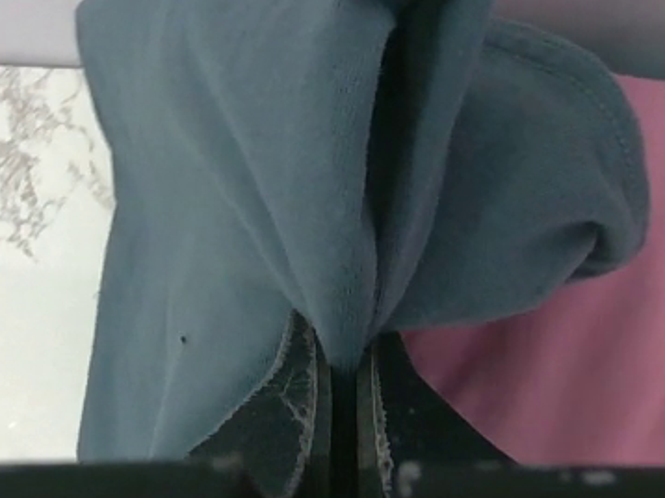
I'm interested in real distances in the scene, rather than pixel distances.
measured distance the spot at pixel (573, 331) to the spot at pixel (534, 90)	8.9 centimeters
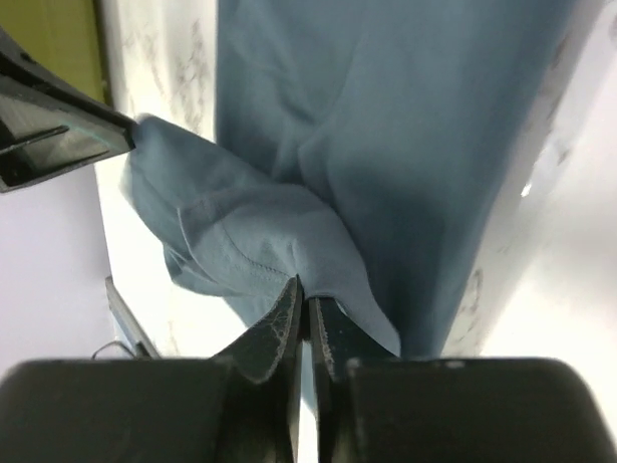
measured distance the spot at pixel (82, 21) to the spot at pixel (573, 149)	52.9 centimeters
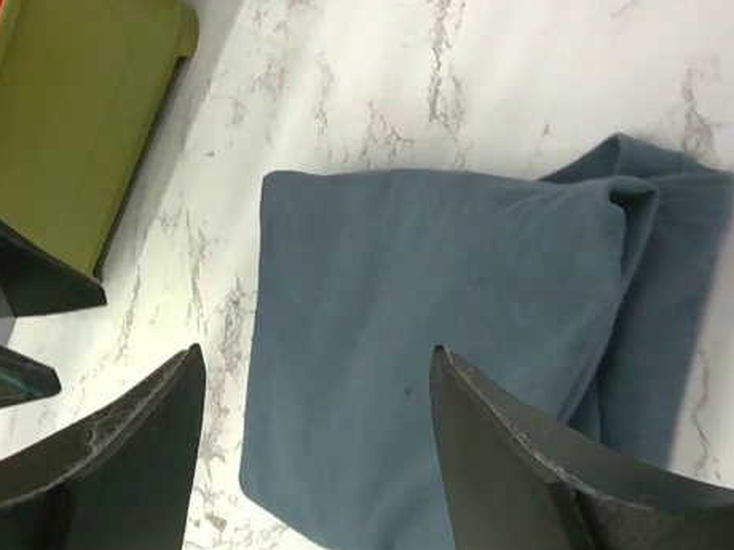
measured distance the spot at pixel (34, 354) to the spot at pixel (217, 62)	39.9 centimeters
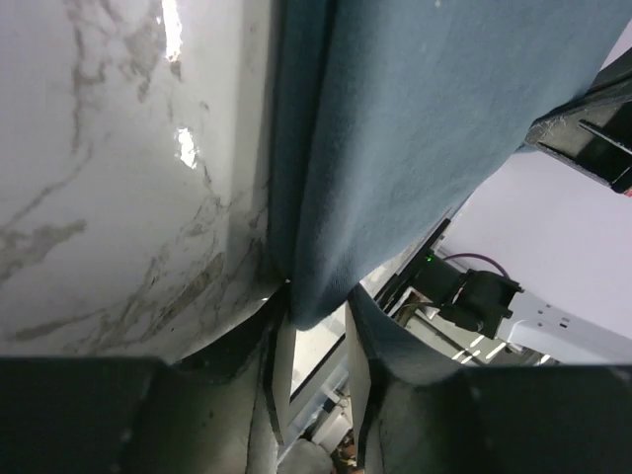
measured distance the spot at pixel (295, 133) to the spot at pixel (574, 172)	74.7 centimeters
